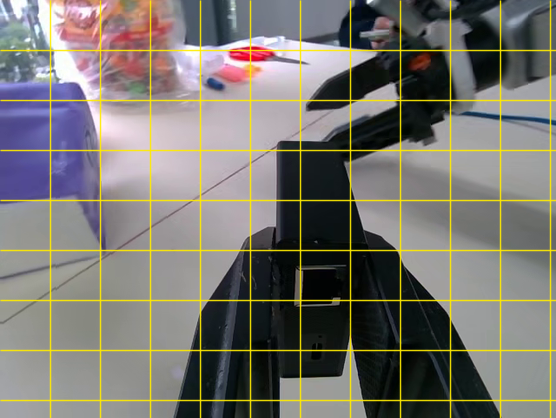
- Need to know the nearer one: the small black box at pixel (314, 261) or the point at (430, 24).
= small black box at pixel (314, 261)
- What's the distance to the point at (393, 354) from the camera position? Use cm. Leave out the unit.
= 5.9
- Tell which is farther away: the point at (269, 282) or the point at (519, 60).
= point at (519, 60)
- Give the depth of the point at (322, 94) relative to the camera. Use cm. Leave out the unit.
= 28.3
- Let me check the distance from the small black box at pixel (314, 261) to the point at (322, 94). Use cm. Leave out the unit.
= 23.8
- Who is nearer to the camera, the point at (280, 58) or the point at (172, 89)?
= point at (172, 89)
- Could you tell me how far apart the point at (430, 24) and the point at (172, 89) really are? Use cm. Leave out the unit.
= 29.9
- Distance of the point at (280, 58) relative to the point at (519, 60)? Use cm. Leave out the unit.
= 44.3
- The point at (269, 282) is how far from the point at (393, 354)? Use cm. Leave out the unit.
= 2.6
